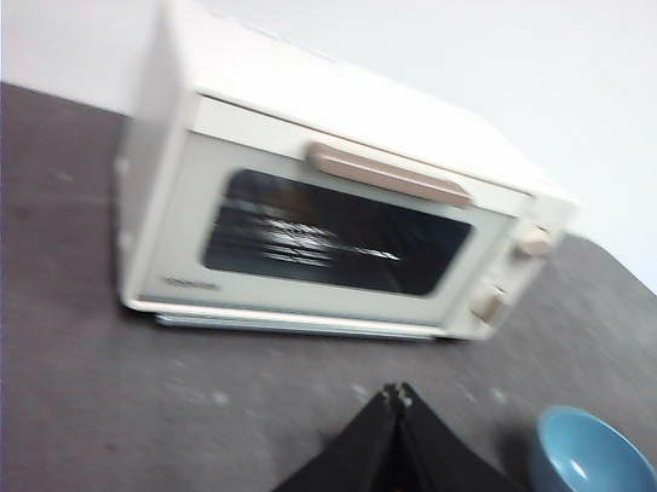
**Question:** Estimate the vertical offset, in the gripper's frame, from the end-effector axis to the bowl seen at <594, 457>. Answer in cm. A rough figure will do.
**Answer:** down 25 centimetres

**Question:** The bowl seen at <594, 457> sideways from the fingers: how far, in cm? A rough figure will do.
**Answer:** right 18 centimetres

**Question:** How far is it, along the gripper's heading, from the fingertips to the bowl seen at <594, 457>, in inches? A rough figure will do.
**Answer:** ~13 inches

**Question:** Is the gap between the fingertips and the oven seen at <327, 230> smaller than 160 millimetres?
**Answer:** no

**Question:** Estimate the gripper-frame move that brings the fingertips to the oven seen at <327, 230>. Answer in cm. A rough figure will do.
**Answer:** left 6 centimetres / down 4 centimetres / forward 32 centimetres

